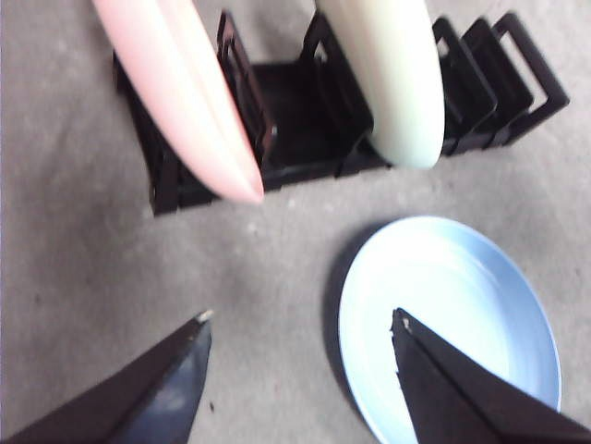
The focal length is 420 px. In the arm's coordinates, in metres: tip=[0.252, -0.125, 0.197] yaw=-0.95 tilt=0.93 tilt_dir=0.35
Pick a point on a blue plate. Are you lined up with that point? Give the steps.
Blue plate: pixel (452, 306)
Spot straight below the gripper: (214, 403)
Offset right in the image ≈ 0.201 m
Offset up in the image ≈ 0.085 m
Image right, in the arm's axes = (cos(yaw), sin(yaw)) = (cos(-0.95), sin(-0.95)) = (0.582, -0.813)
Image up, in the arm's axes = (-sin(yaw), cos(yaw)) = (0.813, 0.582)
Move = offset right * image right + offset up * image up = 0.201 * (0.582, -0.813) + 0.085 * (0.813, 0.582) = (0.186, -0.114) m
Goal = tip + move = (0.252, -0.125) + (0.186, -0.114) = (0.438, -0.239) m
Distance to move = sqrt(0.186^2 + (-0.114)^2) = 0.218 m
Lined up (within 0.02 m)? 0.218 >= 0.02, so no
